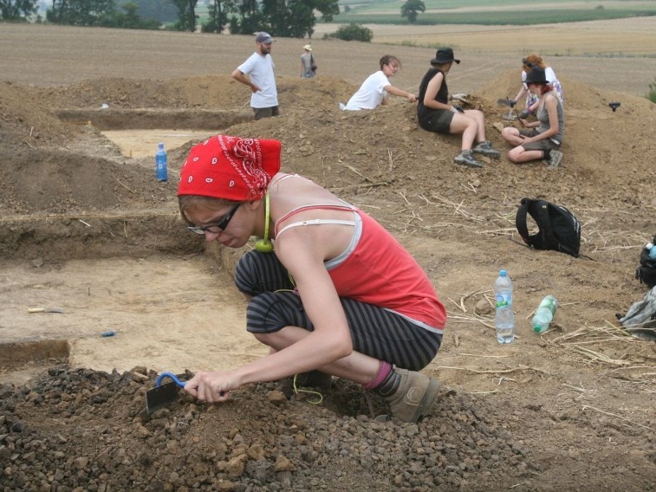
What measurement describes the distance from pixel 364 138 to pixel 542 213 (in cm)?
422

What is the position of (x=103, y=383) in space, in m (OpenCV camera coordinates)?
(-1.04, 0.64, 4.30)

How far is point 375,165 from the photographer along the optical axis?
36.1 ft

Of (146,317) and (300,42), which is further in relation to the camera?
(300,42)

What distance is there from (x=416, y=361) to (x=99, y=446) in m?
1.37

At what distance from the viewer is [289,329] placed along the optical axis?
3.83 m

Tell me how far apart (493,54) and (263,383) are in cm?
3745

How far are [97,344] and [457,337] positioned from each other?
248 cm

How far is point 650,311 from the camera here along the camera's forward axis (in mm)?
5982

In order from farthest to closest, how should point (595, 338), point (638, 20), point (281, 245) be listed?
point (638, 20) → point (595, 338) → point (281, 245)

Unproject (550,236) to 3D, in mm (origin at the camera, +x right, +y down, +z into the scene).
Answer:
(1867, -76, 7707)

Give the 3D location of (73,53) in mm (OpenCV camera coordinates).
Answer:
(-8368, -6333, 30374)

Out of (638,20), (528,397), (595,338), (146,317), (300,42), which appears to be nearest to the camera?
(528,397)

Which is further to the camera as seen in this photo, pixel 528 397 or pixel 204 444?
pixel 528 397

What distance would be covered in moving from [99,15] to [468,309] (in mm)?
44518

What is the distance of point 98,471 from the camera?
3.50m

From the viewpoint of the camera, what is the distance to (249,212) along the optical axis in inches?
138

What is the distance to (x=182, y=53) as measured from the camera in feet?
106

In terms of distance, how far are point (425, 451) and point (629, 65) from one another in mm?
33481

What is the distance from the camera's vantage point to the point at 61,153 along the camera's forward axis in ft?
32.7

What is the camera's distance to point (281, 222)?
3.48m

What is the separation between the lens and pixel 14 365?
6.31 metres
